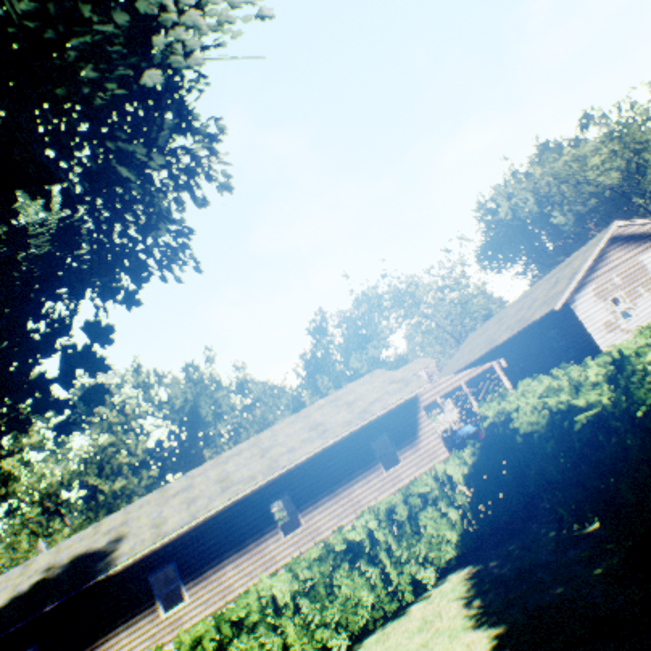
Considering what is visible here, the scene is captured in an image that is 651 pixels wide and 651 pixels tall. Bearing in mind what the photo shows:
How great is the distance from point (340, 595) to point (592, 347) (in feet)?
59.6

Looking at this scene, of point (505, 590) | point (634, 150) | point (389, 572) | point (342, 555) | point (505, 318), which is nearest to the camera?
point (505, 590)

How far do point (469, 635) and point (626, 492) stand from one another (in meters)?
4.67

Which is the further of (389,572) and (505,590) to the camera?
(389,572)

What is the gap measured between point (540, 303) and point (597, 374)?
21.6 meters

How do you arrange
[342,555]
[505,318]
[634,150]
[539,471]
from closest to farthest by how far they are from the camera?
[539,471] < [342,555] < [505,318] < [634,150]

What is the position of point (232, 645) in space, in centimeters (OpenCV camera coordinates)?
(-190, 675, 1246)

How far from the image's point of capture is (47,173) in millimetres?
11402

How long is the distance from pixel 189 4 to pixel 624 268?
24966 millimetres

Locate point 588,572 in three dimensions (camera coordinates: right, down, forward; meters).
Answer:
(4.64, 4.24, 9.33)

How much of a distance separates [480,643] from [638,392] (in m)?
6.15

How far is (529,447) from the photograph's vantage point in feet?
36.6

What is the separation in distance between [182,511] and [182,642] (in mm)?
10965

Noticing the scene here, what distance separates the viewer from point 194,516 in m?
22.0

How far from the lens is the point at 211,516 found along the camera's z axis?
2300 cm

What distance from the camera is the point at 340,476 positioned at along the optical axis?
23957mm

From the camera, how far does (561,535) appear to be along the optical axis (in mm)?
11557

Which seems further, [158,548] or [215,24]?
[158,548]

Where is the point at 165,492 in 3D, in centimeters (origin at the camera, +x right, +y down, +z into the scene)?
(-750, 771, 2688)

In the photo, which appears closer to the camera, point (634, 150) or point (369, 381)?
point (369, 381)

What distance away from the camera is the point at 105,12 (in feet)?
30.9

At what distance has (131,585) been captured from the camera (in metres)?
22.1

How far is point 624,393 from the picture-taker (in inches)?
223
